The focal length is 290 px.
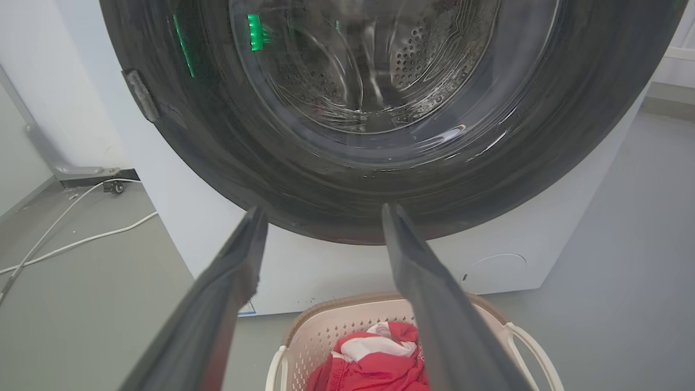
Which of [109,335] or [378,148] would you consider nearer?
[378,148]

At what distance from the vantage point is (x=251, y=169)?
0.310 meters

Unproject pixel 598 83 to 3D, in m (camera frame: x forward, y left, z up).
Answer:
(0.278, -0.245, 0.110)

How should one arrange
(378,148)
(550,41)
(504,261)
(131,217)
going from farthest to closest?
(131,217), (504,261), (378,148), (550,41)

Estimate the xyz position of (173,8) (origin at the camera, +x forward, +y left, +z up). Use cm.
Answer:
(22.6, 14.3, 15.4)

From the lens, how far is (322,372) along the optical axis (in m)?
0.430

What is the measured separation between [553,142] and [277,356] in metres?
0.398

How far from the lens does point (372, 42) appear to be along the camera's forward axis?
0.608 metres

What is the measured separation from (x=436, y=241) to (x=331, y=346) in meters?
0.227

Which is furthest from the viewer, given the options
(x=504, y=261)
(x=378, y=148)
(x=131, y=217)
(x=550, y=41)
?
(x=131, y=217)

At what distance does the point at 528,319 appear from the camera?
1.754ft

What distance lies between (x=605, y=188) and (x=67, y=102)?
1.610 m

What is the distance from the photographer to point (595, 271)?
608 millimetres

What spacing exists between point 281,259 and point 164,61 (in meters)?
0.299

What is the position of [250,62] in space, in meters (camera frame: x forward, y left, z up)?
(0.290, 0.099, 0.136)

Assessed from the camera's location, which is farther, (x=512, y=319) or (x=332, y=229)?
(x=512, y=319)

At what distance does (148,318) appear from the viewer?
0.571m

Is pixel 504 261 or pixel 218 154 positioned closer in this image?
pixel 218 154

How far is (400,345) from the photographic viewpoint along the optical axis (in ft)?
1.372

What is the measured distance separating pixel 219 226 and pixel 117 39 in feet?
0.788

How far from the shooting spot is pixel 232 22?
0.860ft

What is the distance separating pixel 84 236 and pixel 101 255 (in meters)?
0.133

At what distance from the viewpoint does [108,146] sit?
3.003 ft
